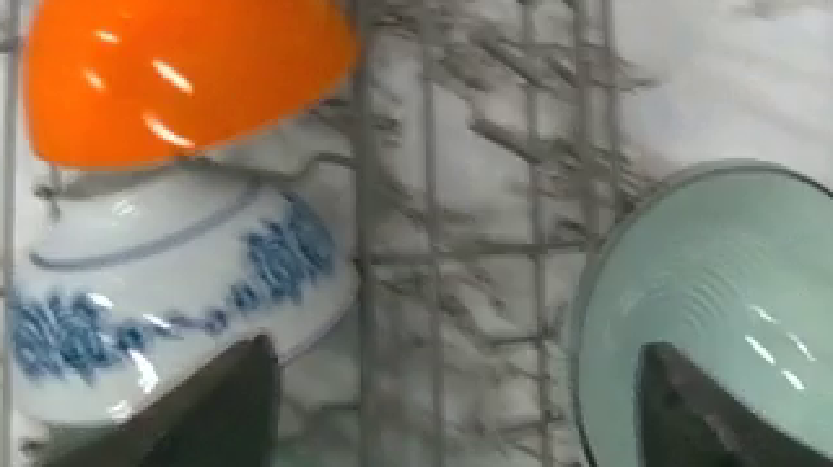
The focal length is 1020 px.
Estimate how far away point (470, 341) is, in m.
0.39
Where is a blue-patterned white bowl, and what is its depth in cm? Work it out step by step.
Position in the image: (159, 268)
Edge pixels: (8, 334), (320, 219)
Size in pixels = √((320 − 8)² + (334 − 219)²) = 333 px
Actual size ≈ 10.1 cm
Distance = focal length × actual size / size in pixels = 1020 × 10.1 / 333 = 30.9 cm
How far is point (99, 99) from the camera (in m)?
0.31
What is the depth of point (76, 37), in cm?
31.4
